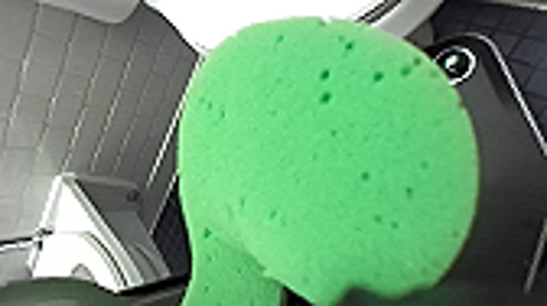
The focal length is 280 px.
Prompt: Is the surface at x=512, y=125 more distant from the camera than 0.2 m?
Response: yes

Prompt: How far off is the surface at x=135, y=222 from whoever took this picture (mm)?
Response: about 1095 mm

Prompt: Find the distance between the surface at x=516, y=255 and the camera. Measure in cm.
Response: about 33.6 cm

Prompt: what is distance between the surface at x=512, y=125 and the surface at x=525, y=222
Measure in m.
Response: about 0.119 m

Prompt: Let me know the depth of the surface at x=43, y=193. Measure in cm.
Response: about 102.0 cm

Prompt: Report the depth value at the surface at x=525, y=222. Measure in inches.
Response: about 13.1 in

